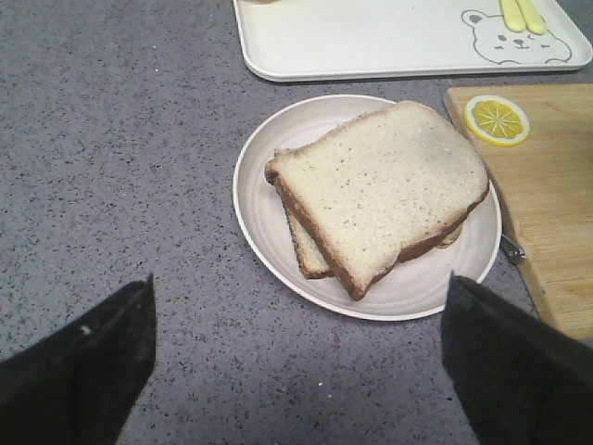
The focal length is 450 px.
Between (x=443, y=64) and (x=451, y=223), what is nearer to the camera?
(x=451, y=223)

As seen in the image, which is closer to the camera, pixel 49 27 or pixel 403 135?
pixel 403 135

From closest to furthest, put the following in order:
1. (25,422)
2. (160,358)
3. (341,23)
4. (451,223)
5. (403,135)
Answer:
(25,422)
(160,358)
(451,223)
(403,135)
(341,23)

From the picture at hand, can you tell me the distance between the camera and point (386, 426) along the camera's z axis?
27.1 cm

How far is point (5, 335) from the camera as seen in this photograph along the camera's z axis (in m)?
0.275

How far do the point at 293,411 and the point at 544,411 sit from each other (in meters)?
0.221

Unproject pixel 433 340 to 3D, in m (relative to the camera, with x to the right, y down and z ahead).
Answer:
(0.090, 0.092, 0.303)

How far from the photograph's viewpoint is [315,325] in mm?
301

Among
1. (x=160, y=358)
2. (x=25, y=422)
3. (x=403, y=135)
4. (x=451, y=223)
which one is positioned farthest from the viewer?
(x=403, y=135)

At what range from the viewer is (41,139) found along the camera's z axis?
0.357 meters

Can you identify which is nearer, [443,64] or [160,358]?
[160,358]

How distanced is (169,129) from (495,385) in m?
0.339

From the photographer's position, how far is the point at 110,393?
0.271 feet

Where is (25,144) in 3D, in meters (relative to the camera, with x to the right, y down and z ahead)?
(-0.209, -0.044, 0.353)

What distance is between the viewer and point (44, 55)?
40.8 centimetres

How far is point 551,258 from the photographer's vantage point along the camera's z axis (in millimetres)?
334

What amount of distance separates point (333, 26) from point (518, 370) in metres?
0.451

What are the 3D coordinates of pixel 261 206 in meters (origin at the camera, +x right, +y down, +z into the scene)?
(-0.027, 0.003, 0.341)

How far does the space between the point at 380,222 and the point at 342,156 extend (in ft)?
0.182

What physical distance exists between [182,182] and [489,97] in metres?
0.285

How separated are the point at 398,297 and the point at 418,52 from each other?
27.4 cm

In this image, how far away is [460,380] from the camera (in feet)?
0.308

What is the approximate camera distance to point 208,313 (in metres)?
0.296
